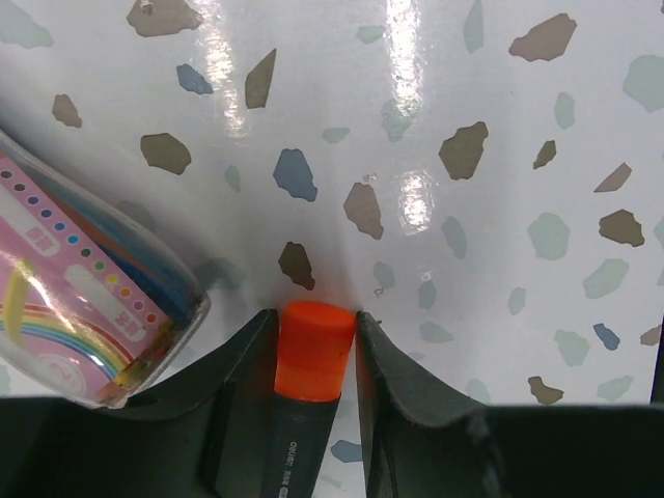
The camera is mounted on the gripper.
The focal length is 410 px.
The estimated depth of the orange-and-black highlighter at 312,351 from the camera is 5 inches.
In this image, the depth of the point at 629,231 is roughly 6 inches.
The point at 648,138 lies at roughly 5 inches from the camera.
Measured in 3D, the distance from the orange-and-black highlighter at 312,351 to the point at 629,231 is 5 inches.
